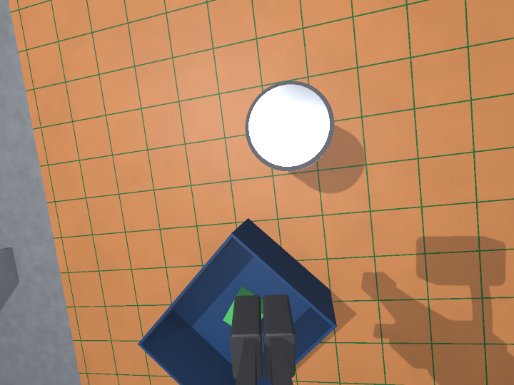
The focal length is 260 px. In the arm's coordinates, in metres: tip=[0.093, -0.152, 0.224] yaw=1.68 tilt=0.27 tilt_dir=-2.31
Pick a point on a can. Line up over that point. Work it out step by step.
Can: at (290, 125)
Going straight down, the gripper lands at: (291, 216)
Gap right in the picture ~ 0.007 m
Gap up in the picture ~ 0.097 m
Picture right, in the arm's axes = (cos(yaw), sin(yaw)) = (cos(1.68), sin(1.68)) = (-0.109, 0.994)
Picture up, in the arm's axes = (-sin(yaw), cos(yaw)) = (-0.994, -0.109)
Move = gap right * picture right + gap up * picture up = 0.007 * (-0.109, 0.994) + 0.097 * (-0.994, -0.109) = (-0.097, -0.004) m
New position = tip + move = (0.093, -0.152) + (-0.097, -0.004) = (-0.004, -0.156) m
Length of the move = sqrt((-0.097)**2 + (-0.004)**2) = 0.097 m
Lined up already (within 0.02 m)? 0.097 >= 0.02, so no
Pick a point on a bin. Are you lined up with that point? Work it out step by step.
Bin: at (204, 308)
Going straight down, the gripper lands at: (291, 216)
Gap right in the picture ~ -0.122 m
Gap up in the picture ~ -0.130 m
Picture right, in the arm's axes = (cos(yaw), sin(yaw)) = (cos(1.68), sin(1.68)) = (-0.109, 0.994)
Picture up, in the arm's axes = (-sin(yaw), cos(yaw)) = (-0.994, -0.109)
Move = gap right * picture right + gap up * picture up = -0.122 * (-0.109, 0.994) + (-0.130) * (-0.994, -0.109) = (0.143, -0.107) m
New position = tip + move = (0.093, -0.152) + (0.143, -0.107) = (0.236, -0.259) m
Length of the move = sqrt(0.143**2 + (-0.107)**2) = 0.179 m
Lined up (within 0.02 m)? 0.179 >= 0.02, so no
